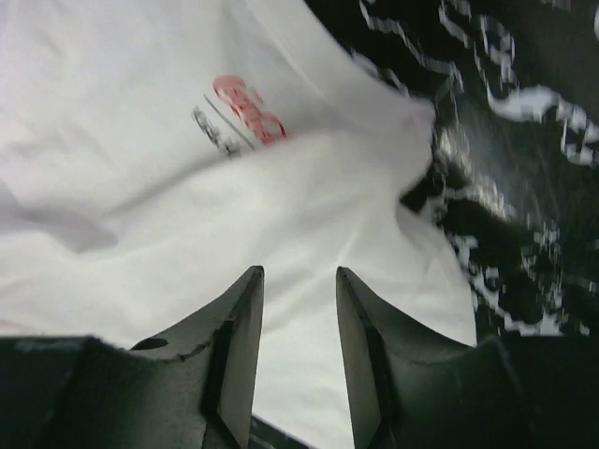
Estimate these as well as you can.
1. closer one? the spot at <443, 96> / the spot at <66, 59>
The spot at <443, 96>.
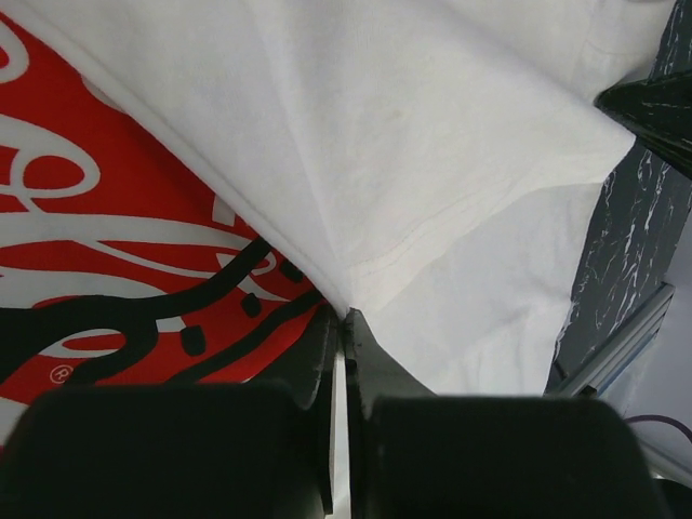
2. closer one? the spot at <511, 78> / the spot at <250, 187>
The spot at <250, 187>.
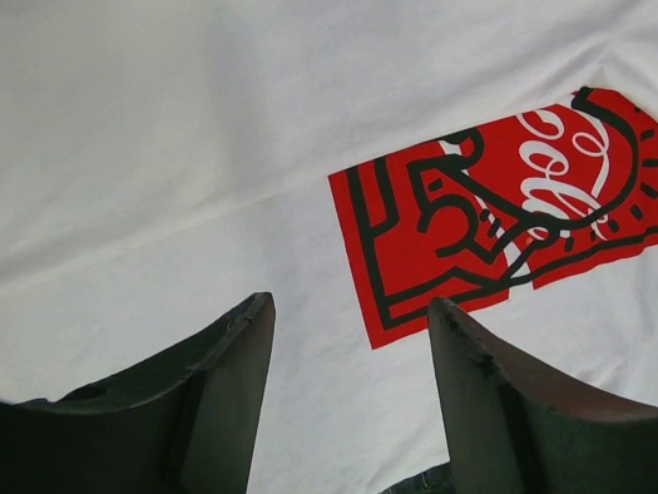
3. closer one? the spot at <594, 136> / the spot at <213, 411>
The spot at <213, 411>.
